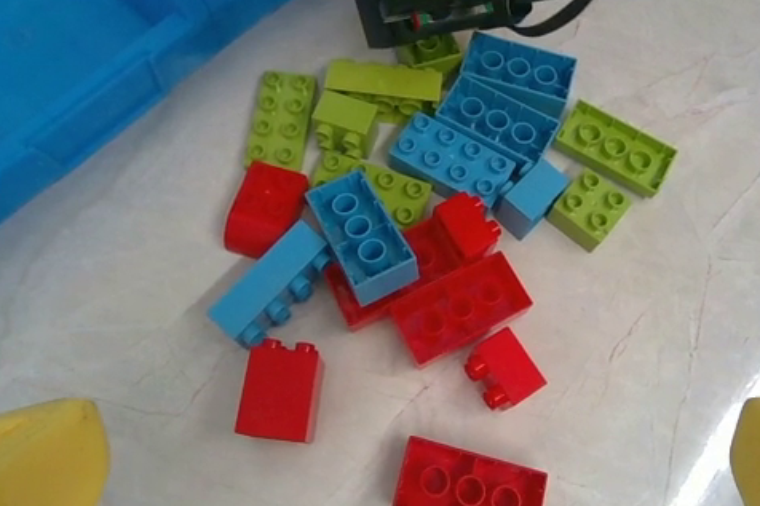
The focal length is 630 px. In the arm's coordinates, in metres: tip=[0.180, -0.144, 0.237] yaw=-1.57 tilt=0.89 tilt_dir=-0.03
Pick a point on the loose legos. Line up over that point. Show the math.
Loose legos: pixel (423, 211)
Spot straight below the gripper: (399, 469)
Error right in the image ≈ 0.013 m
Error up in the image ≈ 0.132 m
Image right, in the arm's axes = (cos(yaw), sin(yaw)) = (cos(-1.57), sin(-1.57)) = (0.001, -1.000)
Image up, in the arm's axes = (-sin(yaw), cos(yaw)) = (1.000, 0.001)
Move = error right × image right + error up × image up = 0.013 × (0.001, -1.000) + 0.132 × (1.000, 0.001) = (0.132, -0.013) m
Target = tip + move = (0.180, -0.144) + (0.132, -0.013) = (0.312, -0.157) m
Distance to move = √(0.132² + (-0.013)²) = 0.133 m
Lined up before moving (within 0.02 m)? 0.133 ≥ 0.02, so no
